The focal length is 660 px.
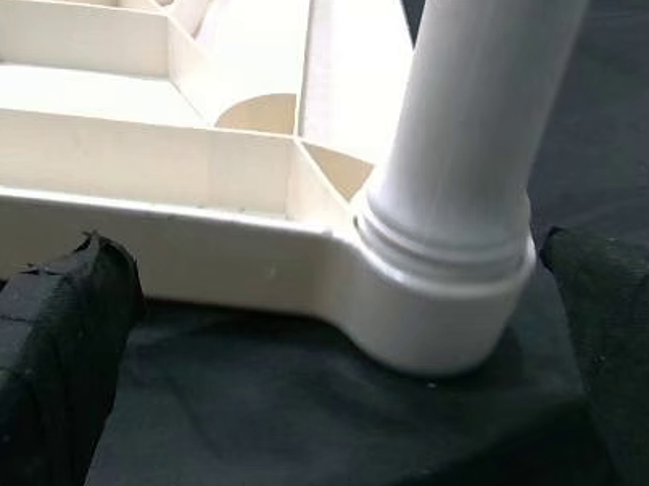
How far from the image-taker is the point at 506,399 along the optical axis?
17.9 centimetres

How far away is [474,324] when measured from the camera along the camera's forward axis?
0.583 ft

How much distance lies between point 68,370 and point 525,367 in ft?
0.462

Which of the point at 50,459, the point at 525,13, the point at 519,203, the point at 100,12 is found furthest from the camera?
the point at 100,12

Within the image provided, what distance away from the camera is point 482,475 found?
0.553 feet

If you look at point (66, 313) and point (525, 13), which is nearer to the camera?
point (66, 313)

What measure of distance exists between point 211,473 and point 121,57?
21.1cm

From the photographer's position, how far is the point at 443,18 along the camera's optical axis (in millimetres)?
148

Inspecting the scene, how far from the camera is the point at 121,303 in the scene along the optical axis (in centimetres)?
9.5

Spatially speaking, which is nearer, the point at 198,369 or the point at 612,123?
the point at 198,369

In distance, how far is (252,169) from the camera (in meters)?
0.211

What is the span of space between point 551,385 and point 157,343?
10.7cm

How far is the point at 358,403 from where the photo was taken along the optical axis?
173mm

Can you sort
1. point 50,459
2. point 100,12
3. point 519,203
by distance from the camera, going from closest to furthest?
1. point 50,459
2. point 519,203
3. point 100,12

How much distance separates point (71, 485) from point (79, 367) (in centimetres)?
1.3

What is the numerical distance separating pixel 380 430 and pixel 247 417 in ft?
0.109

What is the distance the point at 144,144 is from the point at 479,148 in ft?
0.344

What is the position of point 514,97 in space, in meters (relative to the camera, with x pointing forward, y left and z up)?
(0.150, -0.044, 0.033)

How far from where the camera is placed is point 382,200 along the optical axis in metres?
0.175

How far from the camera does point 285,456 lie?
0.159 metres

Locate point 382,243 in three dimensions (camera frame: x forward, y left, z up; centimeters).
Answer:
(17.6, -1.5, 0.0)

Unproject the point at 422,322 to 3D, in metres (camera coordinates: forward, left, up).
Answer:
(0.176, -0.026, -0.021)
